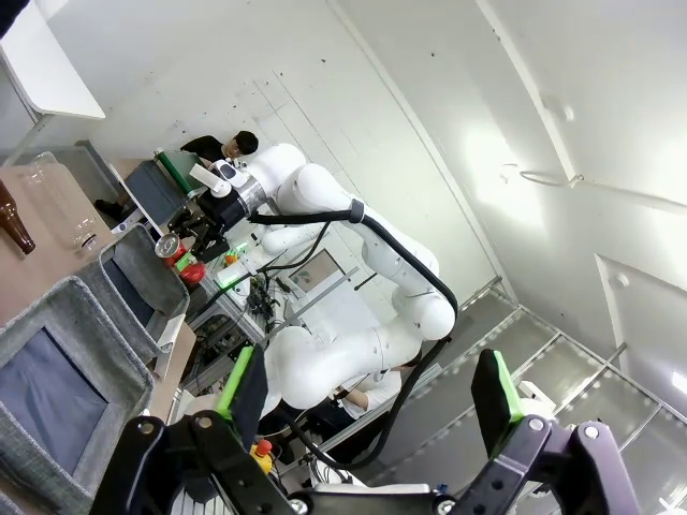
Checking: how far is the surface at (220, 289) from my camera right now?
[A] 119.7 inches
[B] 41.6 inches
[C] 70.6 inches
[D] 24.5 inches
B
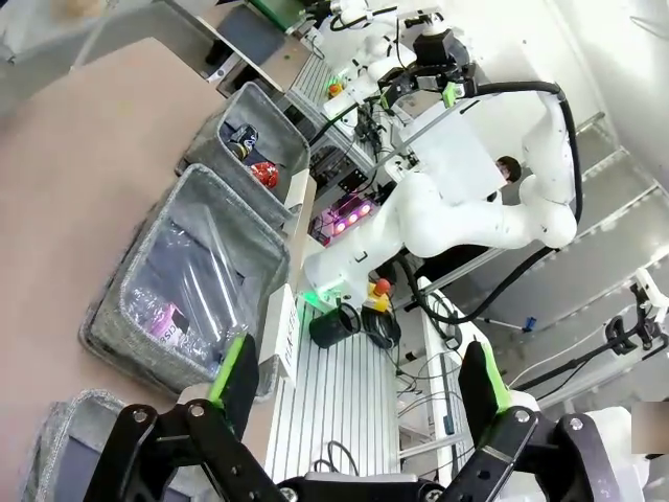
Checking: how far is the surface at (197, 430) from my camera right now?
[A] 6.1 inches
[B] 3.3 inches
B
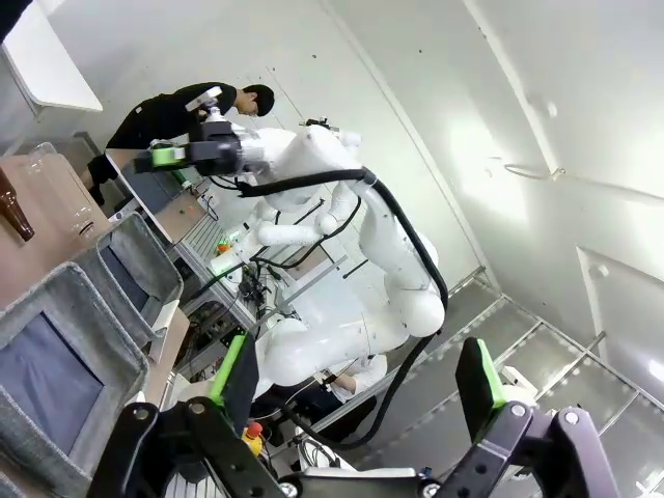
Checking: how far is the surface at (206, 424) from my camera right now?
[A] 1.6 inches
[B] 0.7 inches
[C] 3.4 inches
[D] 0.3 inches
C
